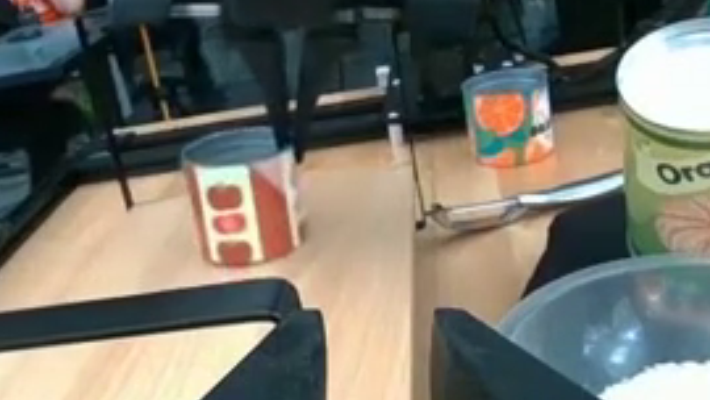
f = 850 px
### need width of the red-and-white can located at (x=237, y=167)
Looks like 5.8cm.

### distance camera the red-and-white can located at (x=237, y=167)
That's 45.9cm.

